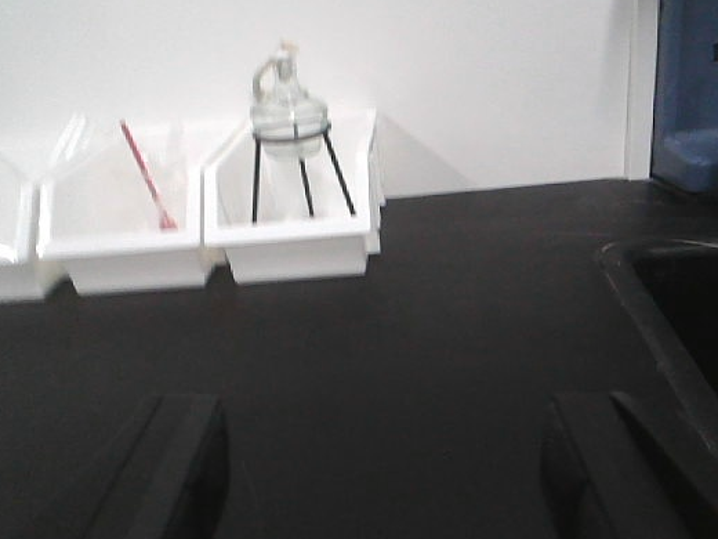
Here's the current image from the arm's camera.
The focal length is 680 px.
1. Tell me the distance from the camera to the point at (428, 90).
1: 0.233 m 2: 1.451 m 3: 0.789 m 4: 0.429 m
3
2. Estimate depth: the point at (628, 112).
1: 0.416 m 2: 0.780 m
2
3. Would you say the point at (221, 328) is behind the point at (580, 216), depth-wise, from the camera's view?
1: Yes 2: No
2
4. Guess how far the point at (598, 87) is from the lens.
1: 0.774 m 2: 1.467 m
1
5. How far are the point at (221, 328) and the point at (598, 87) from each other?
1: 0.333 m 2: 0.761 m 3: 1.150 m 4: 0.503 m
4
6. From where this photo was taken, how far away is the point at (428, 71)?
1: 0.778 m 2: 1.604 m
1
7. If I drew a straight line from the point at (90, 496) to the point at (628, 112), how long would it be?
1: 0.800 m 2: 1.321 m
1
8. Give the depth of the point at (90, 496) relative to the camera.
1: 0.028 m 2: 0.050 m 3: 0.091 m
3
